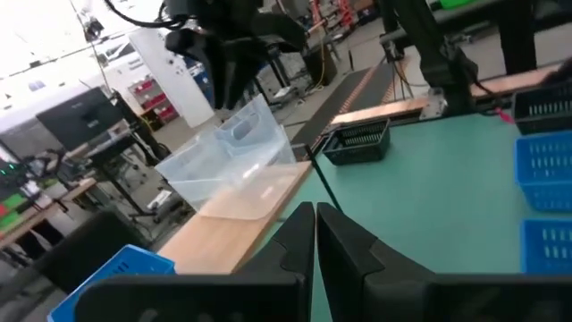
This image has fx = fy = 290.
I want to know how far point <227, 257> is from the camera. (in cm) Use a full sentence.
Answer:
From the lens, point <227, 257> is about 38.0 cm away.
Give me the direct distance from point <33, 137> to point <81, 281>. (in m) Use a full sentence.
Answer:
Point <33, 137> and point <81, 281> sit about 1.662 m from each other.
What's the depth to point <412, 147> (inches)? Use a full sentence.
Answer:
The distance from the camera to point <412, 147> is 25.6 in.
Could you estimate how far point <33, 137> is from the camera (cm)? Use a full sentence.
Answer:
The distance between the lens and point <33, 137> is 288.7 cm.
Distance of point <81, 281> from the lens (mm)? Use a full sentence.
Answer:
The estimated depth of point <81, 281> from the camera is 2222 mm.
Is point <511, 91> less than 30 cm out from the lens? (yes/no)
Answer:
No
